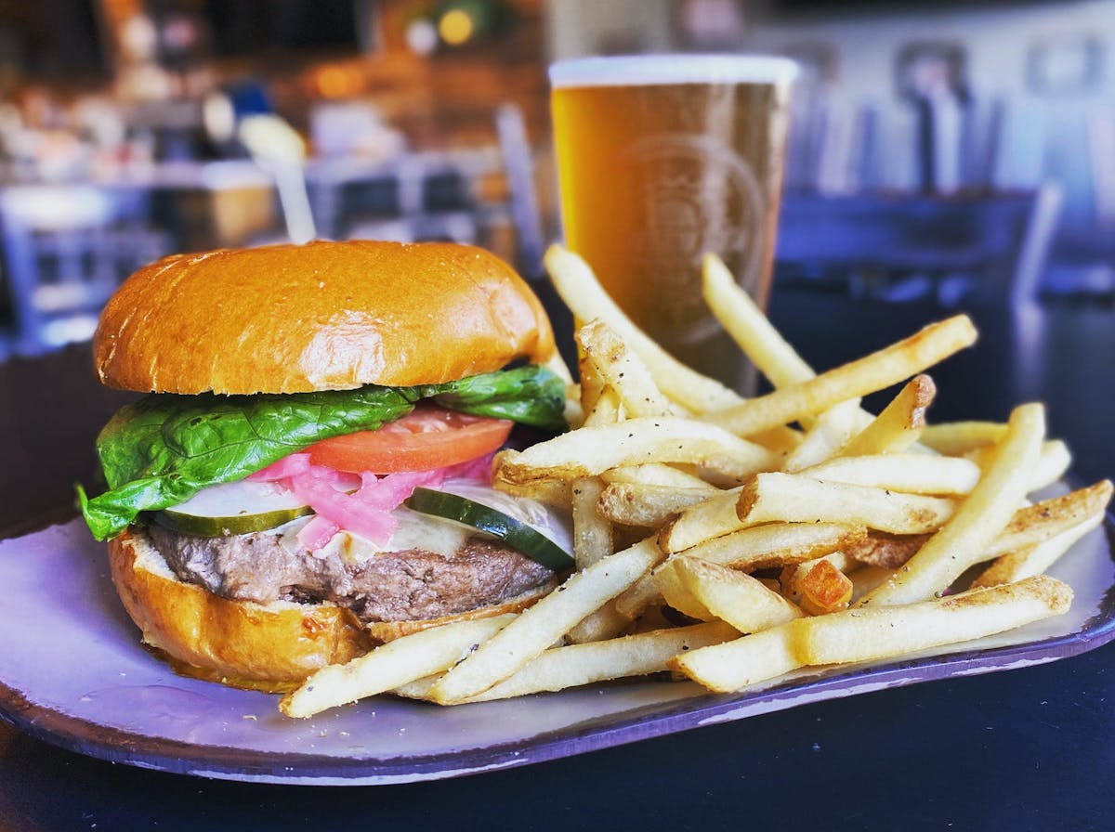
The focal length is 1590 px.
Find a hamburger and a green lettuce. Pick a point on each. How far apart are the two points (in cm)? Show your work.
Hamburger: at (319, 451), depth ≈ 40.4 cm
Green lettuce: at (271, 432), depth ≈ 39.6 cm
Offset across the image ≈ 1.2 cm
Depth offset = 40.4 - 39.6 = 0.8 cm
Straight-line distance = sqrt(offset across the image^2 + depth offset^2) = sqrt(1.2^2 + 0.8^2) = 1.4 cm
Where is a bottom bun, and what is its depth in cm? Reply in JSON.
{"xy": [249, 625], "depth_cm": 38.4}
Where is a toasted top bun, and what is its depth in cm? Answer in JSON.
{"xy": [317, 318], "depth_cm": 38.8}
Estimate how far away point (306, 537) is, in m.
0.390
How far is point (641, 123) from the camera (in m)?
0.529
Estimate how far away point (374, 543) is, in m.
0.391
